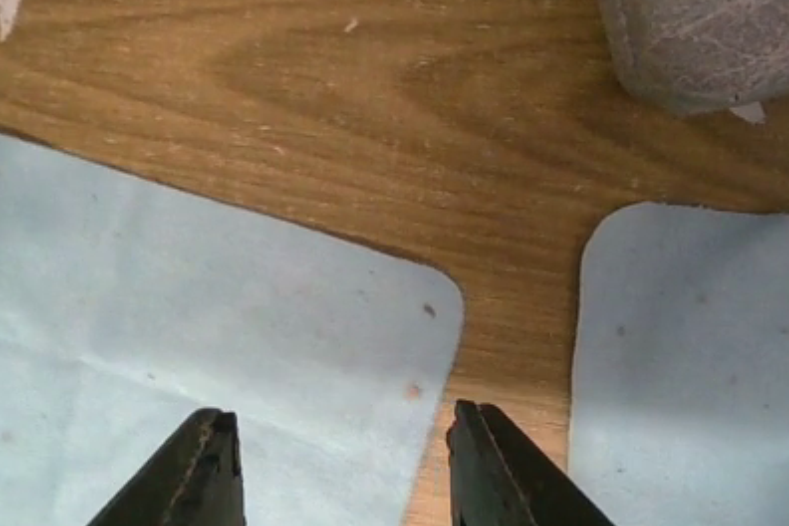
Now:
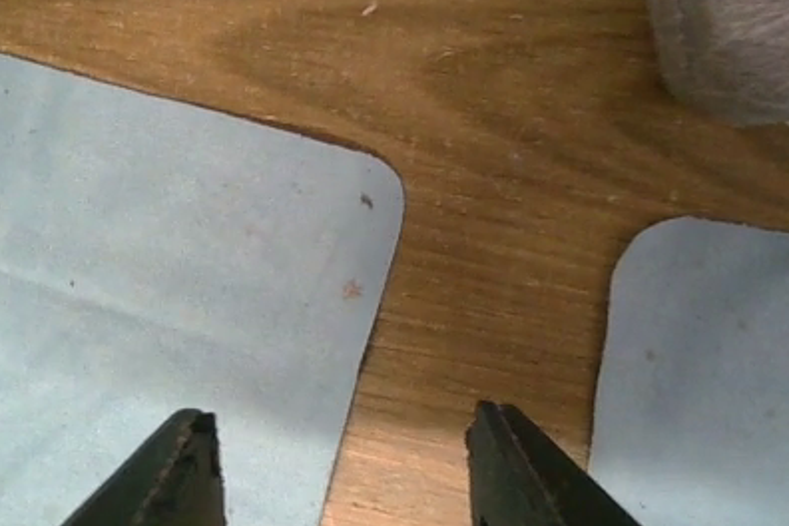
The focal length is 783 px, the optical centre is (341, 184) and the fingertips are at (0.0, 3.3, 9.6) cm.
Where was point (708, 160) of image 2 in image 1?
[663, 149]
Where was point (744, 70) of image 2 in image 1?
[675, 65]
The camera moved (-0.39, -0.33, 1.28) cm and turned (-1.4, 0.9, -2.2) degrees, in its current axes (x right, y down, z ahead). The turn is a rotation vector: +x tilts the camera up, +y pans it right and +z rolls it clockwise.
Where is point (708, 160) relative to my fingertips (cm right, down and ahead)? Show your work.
Match in image 1: (663, 149)
Lens distortion: small
Without the rotation = (663, 149) rotated by (1.4, -0.9, 2.2) degrees = (651, 142)
Shift in x = 651 - 708 = -57 px
Pixels from centre = 651 - 341 = 310 px
Depth = (focal length * move right - pixels from centre * move ahead) / shift = (783 * (-0.39) - 310 * 1.28) / (-57) = (-305.37 - 396.8) / (-57) = -702.17 / (-57) = 12.3 cm
Right of the camera = (x - centre x) * depth / focal length = (708 - 341) * 12.3 / 783 = 5.8 cm
Down from the camera = (y - centre y) * depth / focal length = (160 - 184) * 12.3 / 783 = -0.4 cm
Offset = (right, down, depth) - fingertips = (5.8, -0.4, 12.3) - (0.0, 3.3, 9.6) = (5.8, -3.7, 2.7) cm
If I closed now, would that point be between the fingertips? no
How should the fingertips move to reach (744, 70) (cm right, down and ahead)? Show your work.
Match in image 1: (675, 65)
Lens distortion: small
Without the rotation = (675, 65) rotated by (1.4, -0.9, 2.2) degrees = (666, 59)
Shift in x = 666 - 744 = -78 px
Pixels from centre = 666 - 341 = 325 px
Depth = (focal length * move right - pixels from centre * move ahead) / shift = (783 * (-0.39) - 325 * 1.28) / (-78) = (-305.37 - 416) / (-78) = -721.37 / (-78) = 9.2 cm
Right of the camera = (x - centre x) * depth / focal length = (744 - 341) * 9.2 / 783 = 4.7 cm
Down from the camera = (y - centre y) * depth / focal length = (70 - 184) * 9.2 / 783 = -1.3 cm
Offset = (right, down, depth) - fingertips = (4.7, -1.3, 9.2) - (0.0, 3.3, 9.6) = (4.7, -4.6, -0.4) cm
If I closed now, would that point be between the fingertips? no
